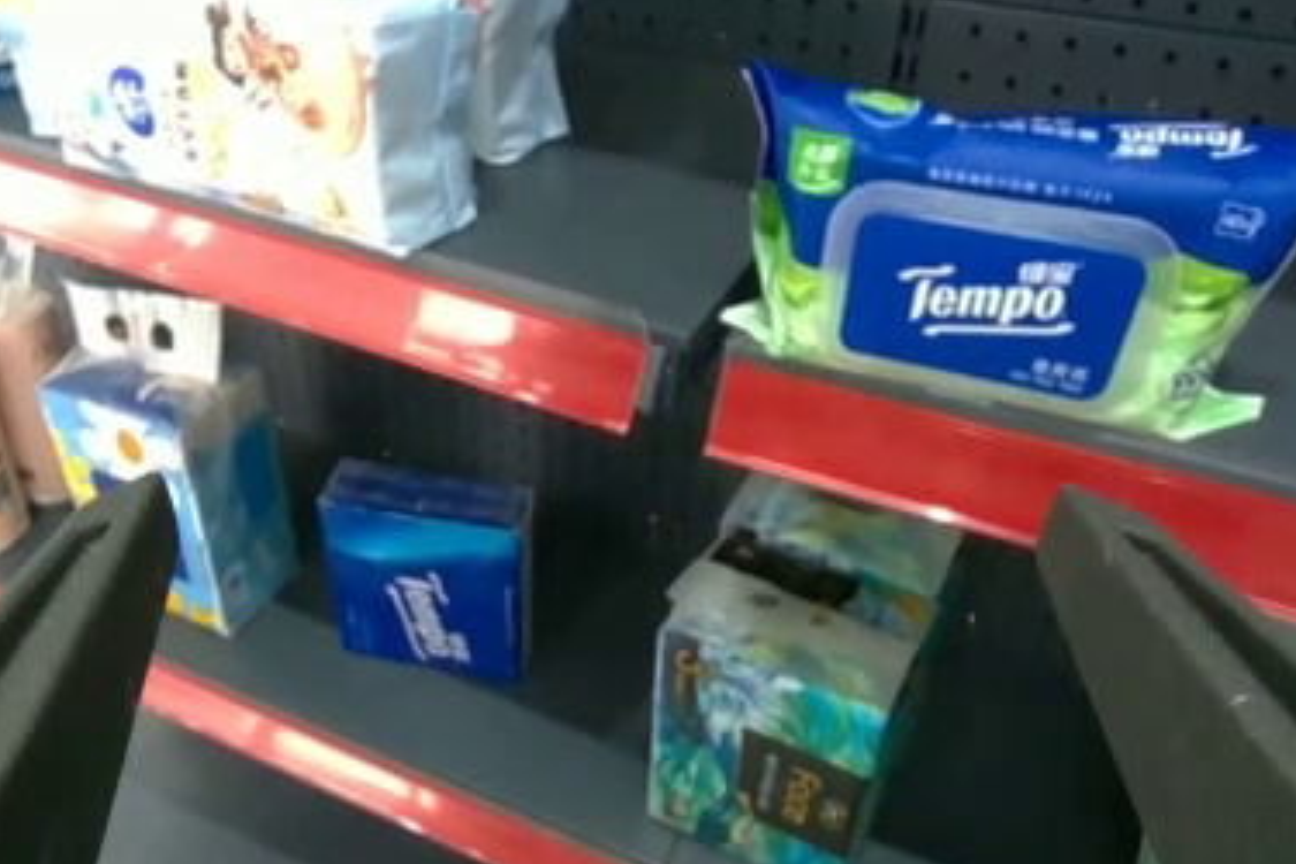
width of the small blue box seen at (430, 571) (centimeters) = 15.8
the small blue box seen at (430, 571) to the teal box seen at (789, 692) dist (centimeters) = 30.9
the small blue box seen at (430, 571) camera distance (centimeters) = 84.0
